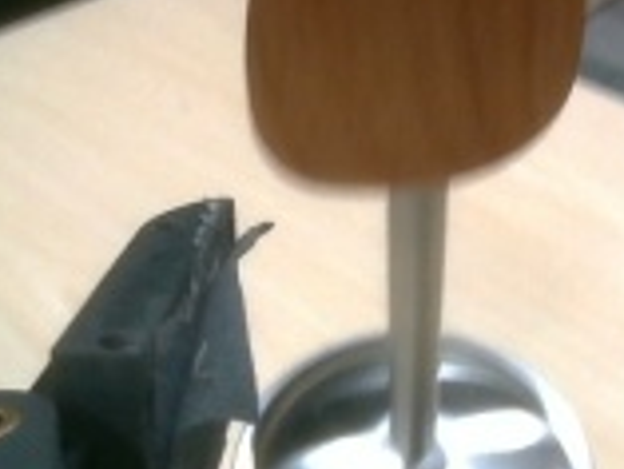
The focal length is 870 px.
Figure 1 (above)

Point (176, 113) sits 0.56 meters from the camera.
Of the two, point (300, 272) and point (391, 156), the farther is point (300, 272).
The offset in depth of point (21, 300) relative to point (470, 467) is 0.09 meters.
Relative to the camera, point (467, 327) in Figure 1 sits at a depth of 0.42 meters.
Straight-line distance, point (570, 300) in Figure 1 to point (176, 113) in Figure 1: 0.28 meters.
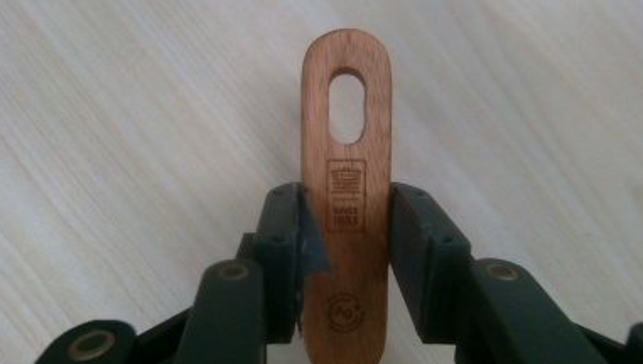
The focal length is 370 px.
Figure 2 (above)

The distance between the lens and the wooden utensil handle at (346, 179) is 0.09 meters.
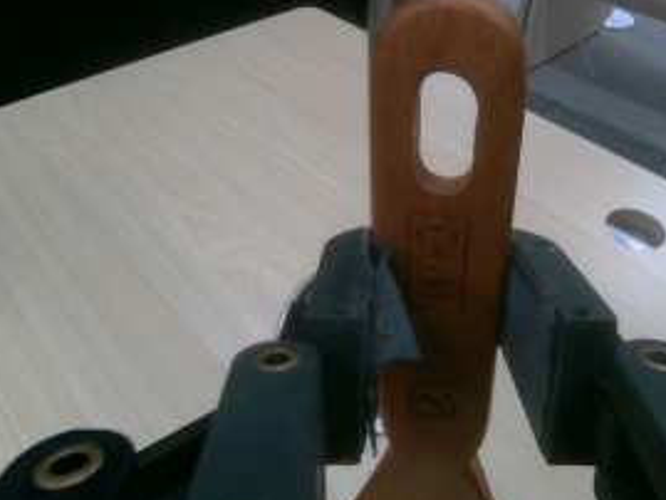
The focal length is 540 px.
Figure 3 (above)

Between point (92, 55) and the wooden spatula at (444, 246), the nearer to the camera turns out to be the wooden spatula at (444, 246).
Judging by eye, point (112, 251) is 0.44 meters from the camera.
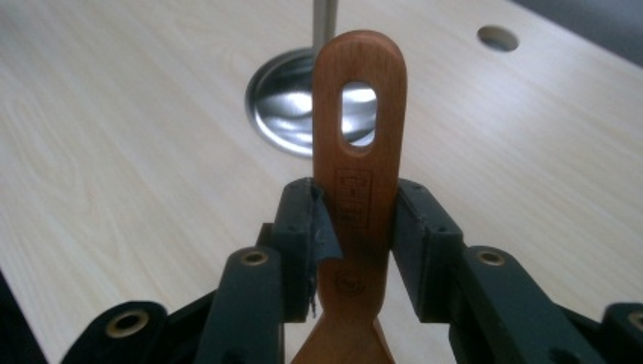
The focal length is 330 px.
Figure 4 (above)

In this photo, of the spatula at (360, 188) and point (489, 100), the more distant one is point (489, 100).
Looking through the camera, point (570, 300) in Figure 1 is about 0.43 meters away.
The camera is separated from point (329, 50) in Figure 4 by 0.08 meters.
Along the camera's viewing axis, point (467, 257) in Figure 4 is 0.07 meters out.
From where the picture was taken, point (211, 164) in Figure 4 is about 0.28 meters away.
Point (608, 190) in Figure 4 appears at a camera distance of 0.30 meters.
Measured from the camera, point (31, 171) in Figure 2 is 0.13 meters away.
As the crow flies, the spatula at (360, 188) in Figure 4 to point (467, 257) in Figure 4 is 0.03 meters.
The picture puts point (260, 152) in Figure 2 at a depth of 0.14 meters.
